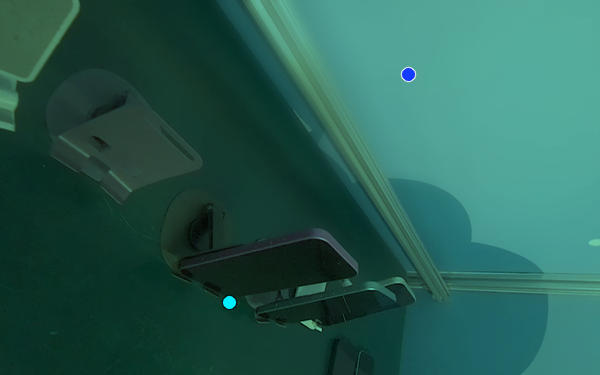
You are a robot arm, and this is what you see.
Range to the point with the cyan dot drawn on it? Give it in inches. 14.6 inches.
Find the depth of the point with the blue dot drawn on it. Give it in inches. 16.5 inches.
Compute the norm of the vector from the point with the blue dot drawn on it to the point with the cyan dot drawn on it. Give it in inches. 13.1 inches.
